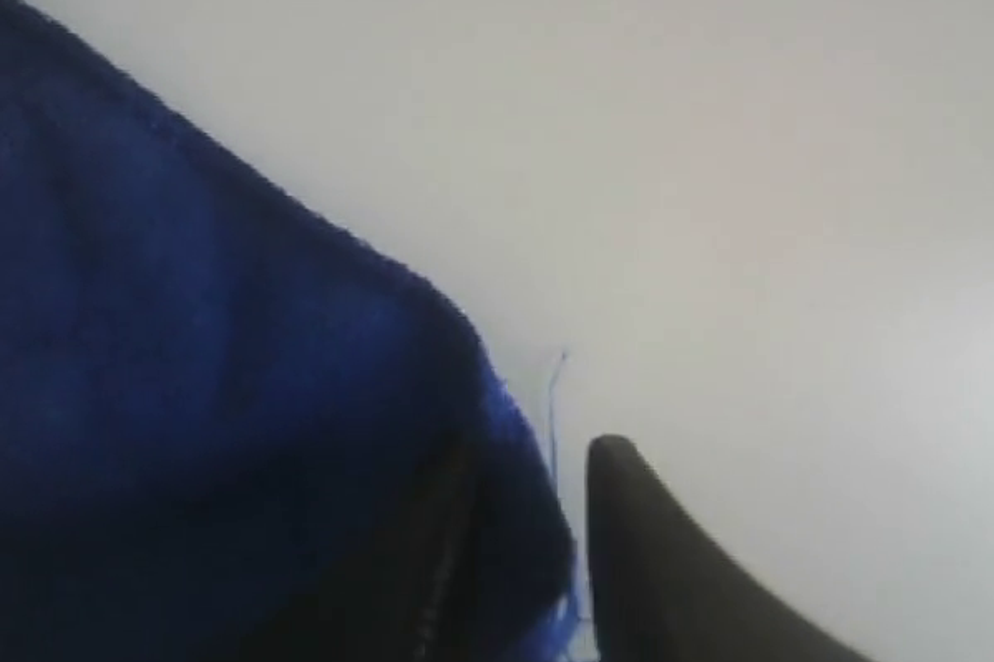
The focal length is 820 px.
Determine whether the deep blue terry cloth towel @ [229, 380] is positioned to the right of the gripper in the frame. No
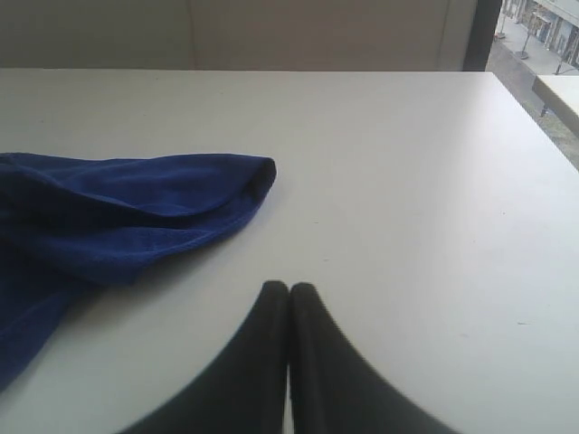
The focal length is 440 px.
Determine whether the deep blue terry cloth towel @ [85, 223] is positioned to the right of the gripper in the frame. No
